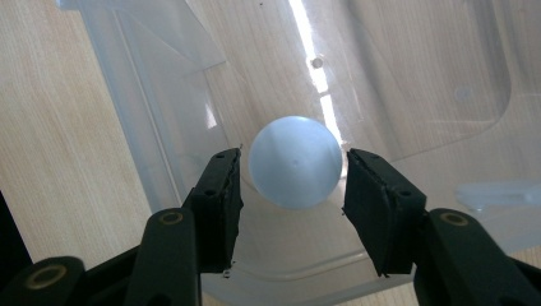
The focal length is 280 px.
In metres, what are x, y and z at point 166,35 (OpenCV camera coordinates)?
(-0.063, -0.072, 0.168)

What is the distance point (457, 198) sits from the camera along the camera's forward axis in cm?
17.6

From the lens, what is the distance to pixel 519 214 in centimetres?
17.6

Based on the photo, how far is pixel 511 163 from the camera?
0.17 m

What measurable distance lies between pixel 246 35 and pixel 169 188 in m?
0.11

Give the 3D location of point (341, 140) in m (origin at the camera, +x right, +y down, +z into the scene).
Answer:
(0.044, -0.007, 0.173)

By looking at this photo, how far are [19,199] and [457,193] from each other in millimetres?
284

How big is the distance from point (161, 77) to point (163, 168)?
0.06 metres

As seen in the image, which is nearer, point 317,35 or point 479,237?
point 479,237

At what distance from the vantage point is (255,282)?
18.3 cm

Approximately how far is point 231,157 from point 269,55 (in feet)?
0.31

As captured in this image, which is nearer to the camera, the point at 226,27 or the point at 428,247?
the point at 428,247

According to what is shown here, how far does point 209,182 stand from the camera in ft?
0.26

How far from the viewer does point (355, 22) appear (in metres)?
0.17

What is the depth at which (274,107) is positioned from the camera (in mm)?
171

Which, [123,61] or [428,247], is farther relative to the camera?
[123,61]

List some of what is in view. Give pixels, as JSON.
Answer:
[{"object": "pale ball", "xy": [295, 162]}]

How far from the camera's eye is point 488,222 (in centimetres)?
17.7
